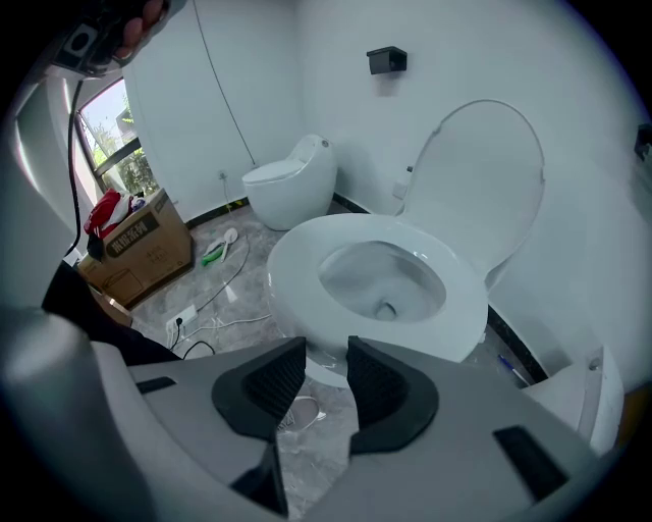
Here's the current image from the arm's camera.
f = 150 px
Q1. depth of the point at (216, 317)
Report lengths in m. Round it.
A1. About 0.68 m.

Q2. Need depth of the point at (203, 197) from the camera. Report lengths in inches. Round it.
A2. About 48 in.

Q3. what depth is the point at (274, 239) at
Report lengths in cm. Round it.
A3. About 108 cm.

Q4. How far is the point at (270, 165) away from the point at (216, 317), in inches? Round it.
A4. About 40 in.

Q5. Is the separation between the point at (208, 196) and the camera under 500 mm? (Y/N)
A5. N.

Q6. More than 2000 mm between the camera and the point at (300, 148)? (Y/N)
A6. N.

